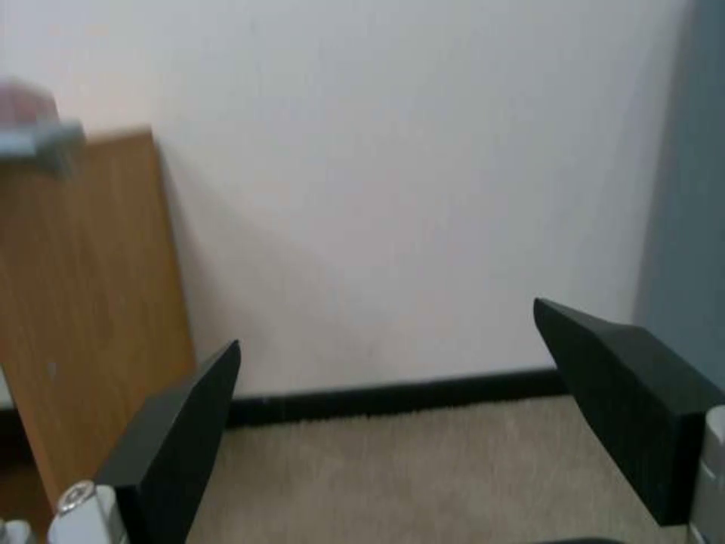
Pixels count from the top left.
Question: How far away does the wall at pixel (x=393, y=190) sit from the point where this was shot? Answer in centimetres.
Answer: Looks like 62.0 cm.

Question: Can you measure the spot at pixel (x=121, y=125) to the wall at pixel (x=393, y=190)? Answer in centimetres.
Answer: They're about 43.8 cm apart.

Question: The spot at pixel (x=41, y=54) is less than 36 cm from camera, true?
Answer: No

